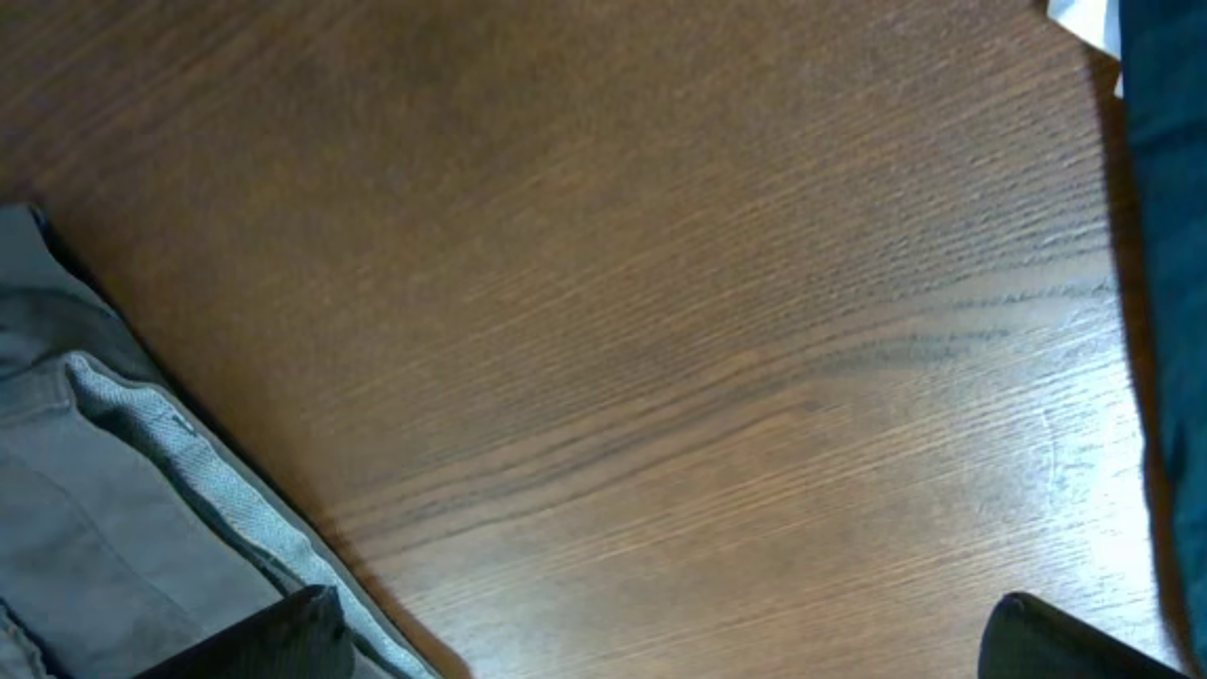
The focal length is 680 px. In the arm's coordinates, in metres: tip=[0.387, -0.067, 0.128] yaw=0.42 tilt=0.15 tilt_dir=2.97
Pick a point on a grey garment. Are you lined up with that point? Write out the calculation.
Grey garment: pixel (169, 543)
Going straight down, the gripper lands at: (718, 340)
Gap right in the image ≈ -0.229 m
Gap up in the image ≈ -0.099 m
Image right, in the arm's axes = (cos(yaw), sin(yaw)) = (cos(0.42), sin(0.42)) = (0.913, 0.408)
Image up, in the arm's axes = (-sin(yaw), cos(yaw)) = (-0.408, 0.913)
Move = gap right · image right + gap up · image up = -0.229 · (0.913, 0.408) + (-0.099) · (-0.408, 0.913) = (-0.169, -0.184) m
Target = tip + move = (0.387, -0.067) + (-0.169, -0.184) = (0.218, -0.251) m
Length of the move = √((-0.169)² + (-0.184)²) = 0.250 m
Lined up (within 0.02 m)? 0.250 ≥ 0.02, so no
